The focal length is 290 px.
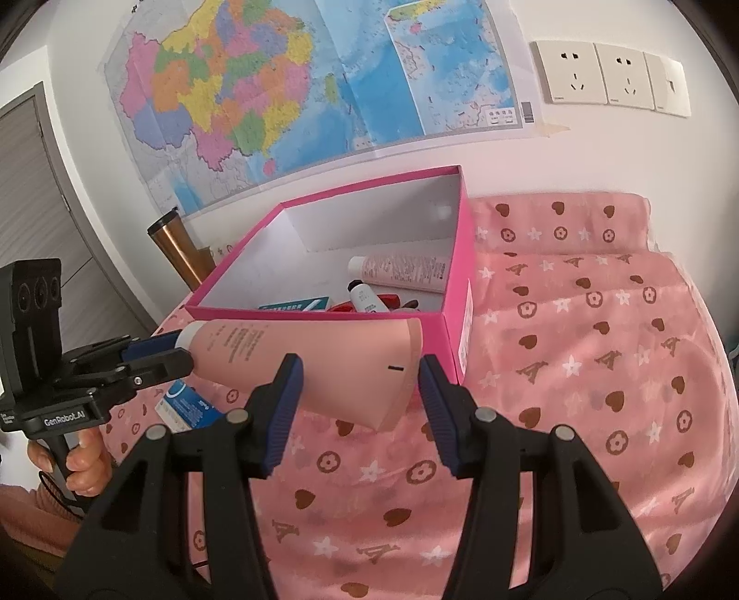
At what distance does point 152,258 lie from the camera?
0.94 m

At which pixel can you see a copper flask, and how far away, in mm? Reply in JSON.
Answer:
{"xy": [178, 252], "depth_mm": 517}

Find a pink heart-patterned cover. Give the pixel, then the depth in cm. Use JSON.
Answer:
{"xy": [578, 369], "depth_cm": 17.7}

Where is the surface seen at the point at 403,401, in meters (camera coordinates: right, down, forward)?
(0.020, 0.049, 0.117)

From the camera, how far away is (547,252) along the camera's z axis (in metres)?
0.32

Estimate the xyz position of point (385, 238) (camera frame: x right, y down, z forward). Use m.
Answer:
(0.041, -0.077, 0.420)

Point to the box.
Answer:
(324, 314)

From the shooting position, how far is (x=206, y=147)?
0.47 meters

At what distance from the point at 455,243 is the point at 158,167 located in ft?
2.48

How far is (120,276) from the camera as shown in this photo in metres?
1.09

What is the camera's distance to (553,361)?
194 mm

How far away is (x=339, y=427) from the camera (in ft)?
0.75

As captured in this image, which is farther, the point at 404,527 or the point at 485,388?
the point at 485,388

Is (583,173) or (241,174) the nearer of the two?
(583,173)

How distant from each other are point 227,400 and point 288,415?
26.1 centimetres

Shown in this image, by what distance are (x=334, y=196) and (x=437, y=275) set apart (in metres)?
0.20

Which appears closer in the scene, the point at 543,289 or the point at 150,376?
the point at 150,376

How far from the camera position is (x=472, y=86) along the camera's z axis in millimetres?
259

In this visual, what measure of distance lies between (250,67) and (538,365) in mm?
545

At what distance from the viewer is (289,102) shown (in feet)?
1.17
